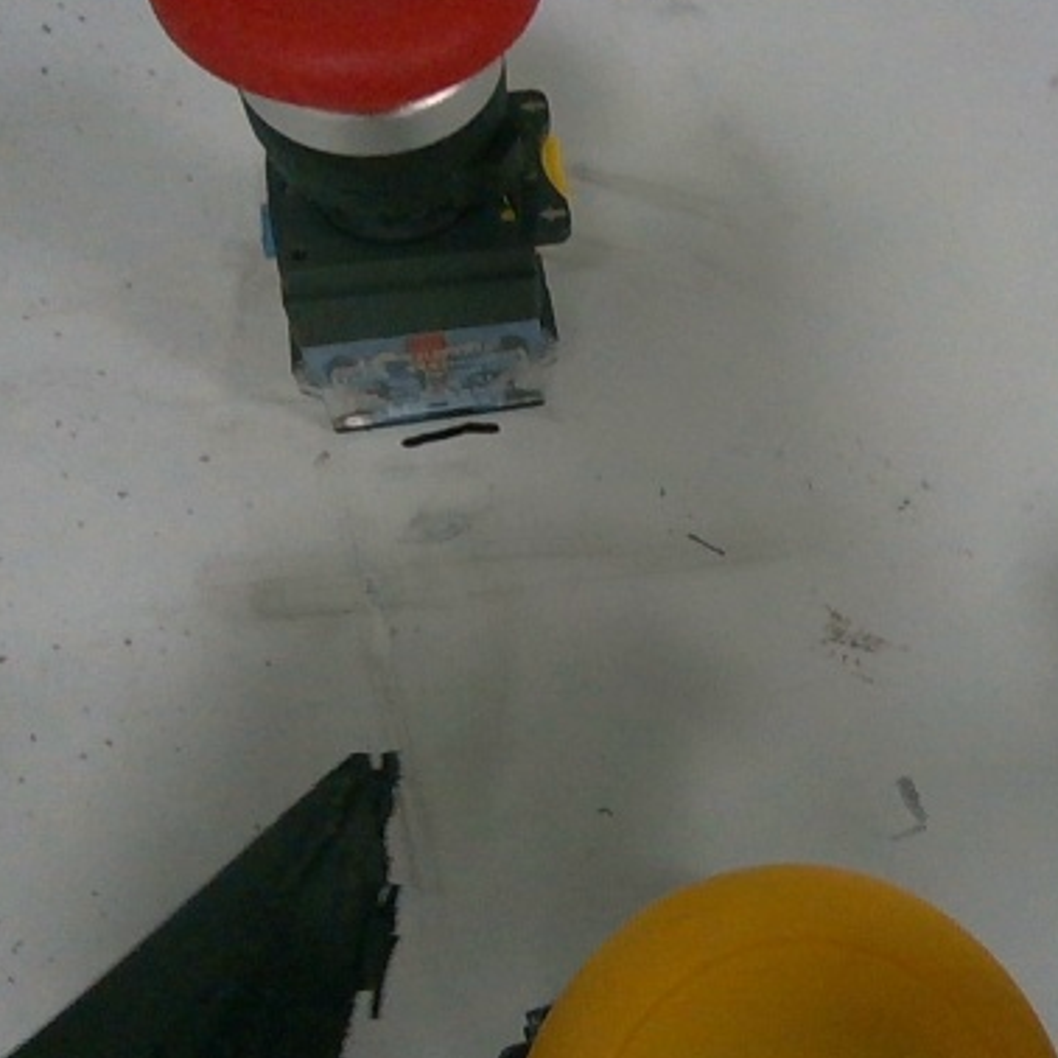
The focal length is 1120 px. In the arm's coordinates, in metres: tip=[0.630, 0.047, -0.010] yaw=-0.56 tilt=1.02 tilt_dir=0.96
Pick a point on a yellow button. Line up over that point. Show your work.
Yellow button: pixel (790, 1031)
Spot straight below the gripper: (718, 870)
Gap right in the image ≈ -0.003 m
Gap up in the image ≈ -0.024 m
Image right, in the arm's axes = (cos(yaw), sin(yaw)) = (cos(-0.56), sin(-0.56)) = (0.847, -0.531)
Image up, in the arm's axes = (-sin(yaw), cos(yaw)) = (0.531, 0.847)
Move = gap right × image right + gap up × image up = -0.003 × (0.847, -0.531) + (-0.024) × (0.531, 0.847) = (-0.015, -0.019) m
Target = tip + move = (0.630, 0.047) + (-0.015, -0.019) = (0.615, 0.028) m
Distance to move = √((-0.015)² + (-0.019)²) = 0.024 m
Lined up before the move (within 0.02 m)? 0.024 ≥ 0.02, so no
